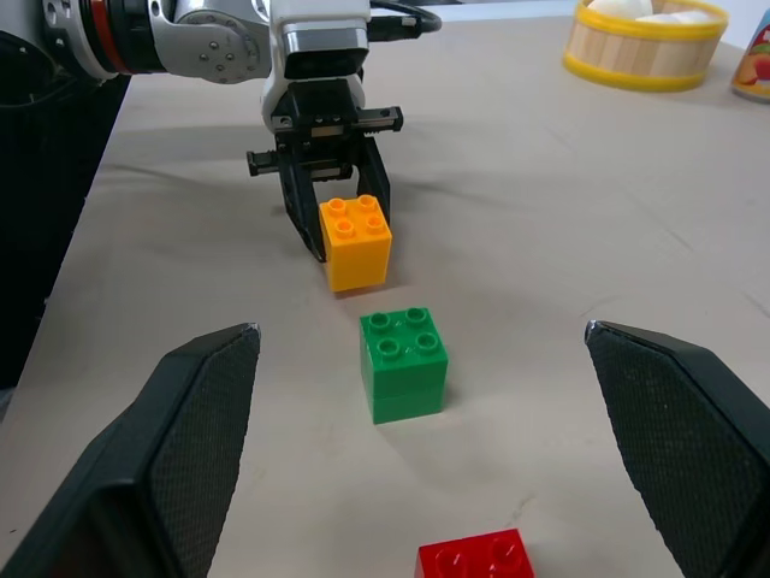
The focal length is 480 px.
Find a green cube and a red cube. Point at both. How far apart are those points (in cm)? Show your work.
Green cube: at (403, 363), depth ~ 19.2 cm
Red cube: at (475, 558), depth ~ 14.0 cm
Difference in the image plane ~ 5.3 cm
Depth difference = 19.2 - 14.0 = 5.2 cm
Distance = sqrt(difference in the image plane**2 + depth difference**2) = sqrt(5.3**2 + 5.2**2) = 7.4 cm
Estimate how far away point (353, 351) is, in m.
0.24
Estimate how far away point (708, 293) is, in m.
0.28
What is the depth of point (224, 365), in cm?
8.1
